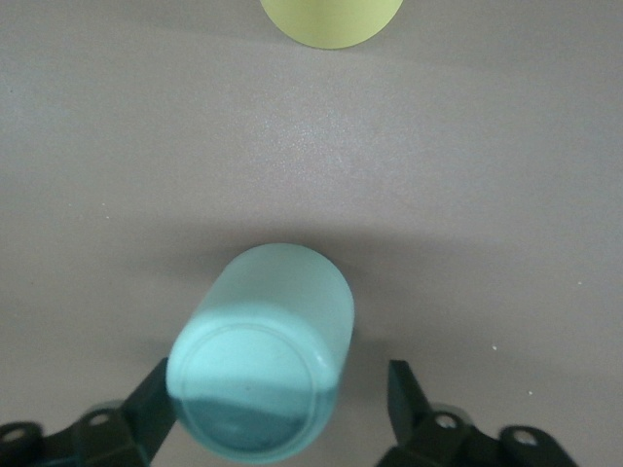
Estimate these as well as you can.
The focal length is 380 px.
Figure out the distance from the fingertips to the cup seen at (258, 355). Measure in meters. 0.058 metres.
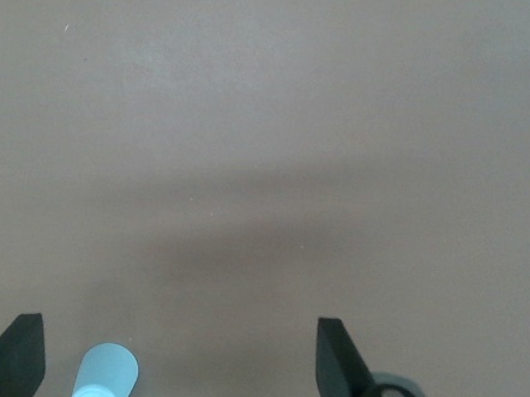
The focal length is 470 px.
Figure out the distance from the fingertips to the blue cup seen at (107, 377). Measure in meters. 0.440 metres.
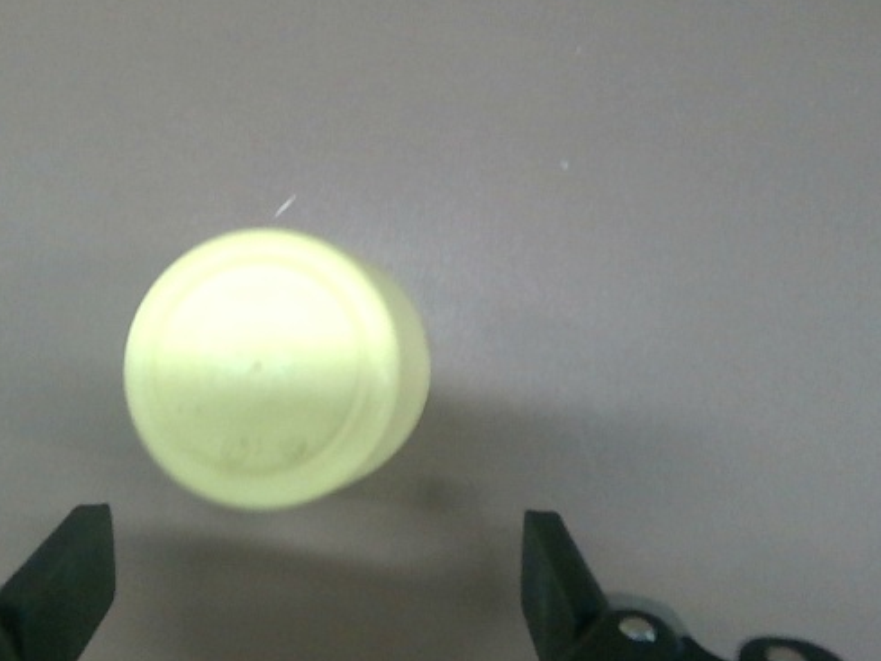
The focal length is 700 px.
Figure out the distance from the fingertips to the slick pale green plastic cup seen at (280, 353). Measure in meters. 0.055 metres.
